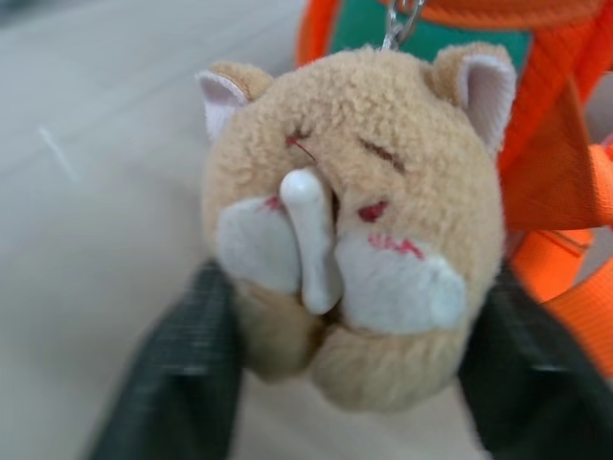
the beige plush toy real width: 5.8 centimetres
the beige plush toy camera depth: 6.7 centimetres
